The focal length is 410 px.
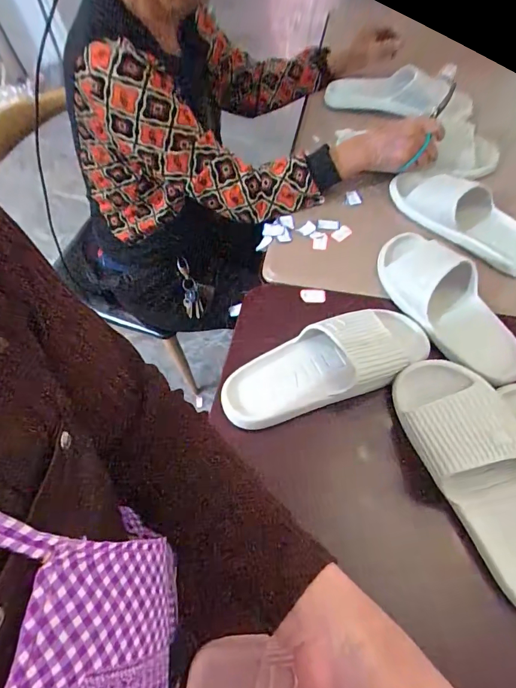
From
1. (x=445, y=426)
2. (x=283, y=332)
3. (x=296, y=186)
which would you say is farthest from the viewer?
(x=296, y=186)

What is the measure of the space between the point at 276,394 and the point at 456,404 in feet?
0.687

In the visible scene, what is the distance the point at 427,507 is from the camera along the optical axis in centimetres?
47.7

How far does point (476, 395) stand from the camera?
0.473 metres

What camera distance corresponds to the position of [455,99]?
0.764 metres

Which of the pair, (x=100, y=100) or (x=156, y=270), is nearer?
(x=100, y=100)

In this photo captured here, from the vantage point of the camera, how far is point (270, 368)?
0.542 m

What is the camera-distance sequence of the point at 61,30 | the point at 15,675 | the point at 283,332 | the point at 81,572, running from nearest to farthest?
the point at 15,675
the point at 81,572
the point at 283,332
the point at 61,30

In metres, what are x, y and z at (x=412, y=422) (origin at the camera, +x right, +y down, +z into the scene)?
(0.183, 0.093, 0.485)

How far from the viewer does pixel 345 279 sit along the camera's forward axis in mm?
666

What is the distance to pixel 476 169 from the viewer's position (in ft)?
2.318

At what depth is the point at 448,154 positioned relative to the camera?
87.5cm

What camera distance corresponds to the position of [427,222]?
0.664m

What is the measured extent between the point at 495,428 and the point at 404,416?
9.5cm

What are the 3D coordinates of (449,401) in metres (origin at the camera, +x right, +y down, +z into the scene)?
(0.219, 0.066, 0.469)

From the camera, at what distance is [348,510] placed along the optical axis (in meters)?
0.506

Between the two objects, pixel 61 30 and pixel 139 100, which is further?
pixel 61 30

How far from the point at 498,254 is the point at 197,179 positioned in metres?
0.486

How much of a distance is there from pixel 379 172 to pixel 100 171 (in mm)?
501

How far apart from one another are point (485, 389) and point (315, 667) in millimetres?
376

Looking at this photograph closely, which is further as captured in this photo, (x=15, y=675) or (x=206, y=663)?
(x=206, y=663)

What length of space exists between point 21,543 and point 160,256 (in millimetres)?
780

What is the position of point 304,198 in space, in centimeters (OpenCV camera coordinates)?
(7.9, -24.9, 70.1)
